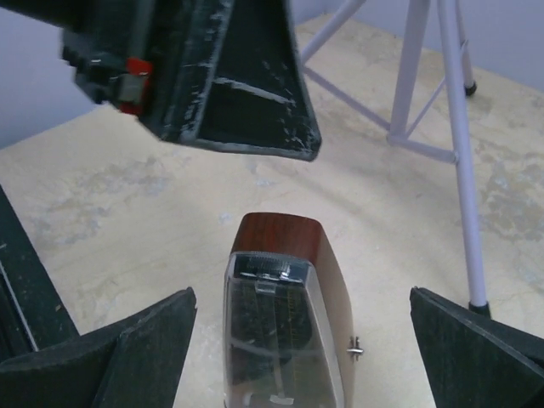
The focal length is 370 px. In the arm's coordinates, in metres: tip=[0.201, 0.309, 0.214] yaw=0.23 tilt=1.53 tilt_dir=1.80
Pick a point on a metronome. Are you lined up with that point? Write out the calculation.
Metronome: pixel (292, 350)
Spot straight below the gripper: (308, 360)
Error right in the picture ~ -0.008 m
Error up in the picture ~ 0.005 m
Picture right, in the arm's axes = (cos(yaw), sin(yaw)) = (cos(0.23), sin(0.23)) = (0.974, 0.228)
Picture up, in the arm's axes = (-sin(yaw), cos(yaw)) = (-0.228, 0.974)
Move = error right * picture right + error up * picture up = -0.008 * (0.974, 0.228) + 0.005 * (-0.228, 0.974) = (-0.009, 0.003) m
Goal = tip + move = (0.201, 0.309) + (-0.009, 0.003) = (0.192, 0.312) m
Length of the move = sqrt((-0.009)**2 + 0.003**2) = 0.009 m
Lined up (within 0.02 m)? 0.009 < 0.02, so yes
